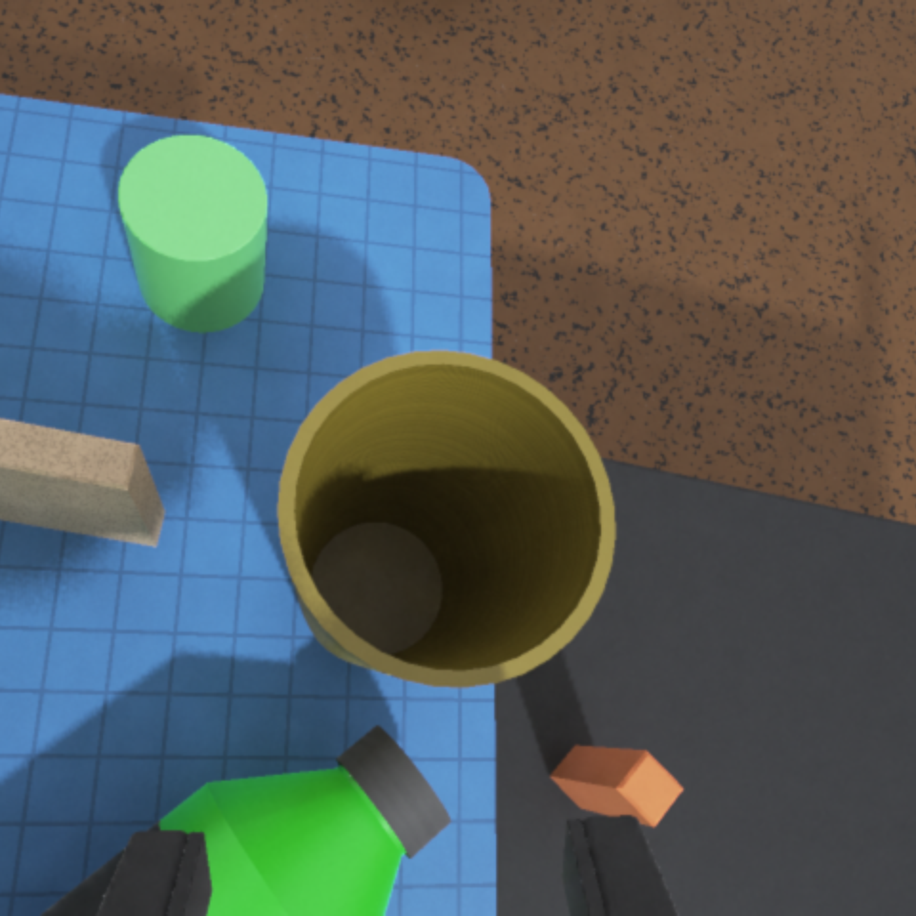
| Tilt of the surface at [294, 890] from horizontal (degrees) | 33° |
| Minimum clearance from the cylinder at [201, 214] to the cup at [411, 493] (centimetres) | 6.8 cm |
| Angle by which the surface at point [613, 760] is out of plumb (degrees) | 0° |
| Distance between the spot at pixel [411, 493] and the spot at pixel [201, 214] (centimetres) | 9.5 cm |
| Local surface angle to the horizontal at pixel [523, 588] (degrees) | 84° |
